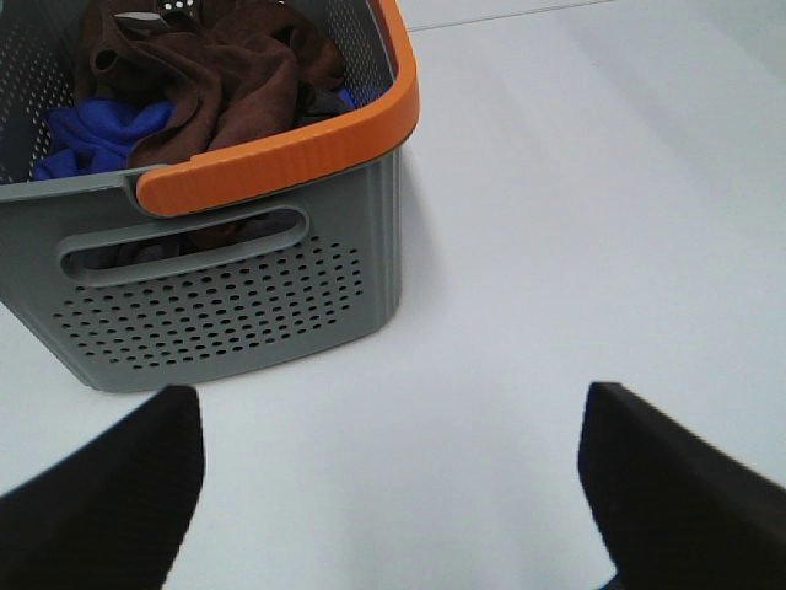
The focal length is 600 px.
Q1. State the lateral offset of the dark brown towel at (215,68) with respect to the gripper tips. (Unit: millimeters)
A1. left by 129 mm

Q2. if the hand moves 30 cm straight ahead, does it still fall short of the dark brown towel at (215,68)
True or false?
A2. true

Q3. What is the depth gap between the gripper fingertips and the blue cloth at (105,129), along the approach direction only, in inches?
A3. 14.1 in

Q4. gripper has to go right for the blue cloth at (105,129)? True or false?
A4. false

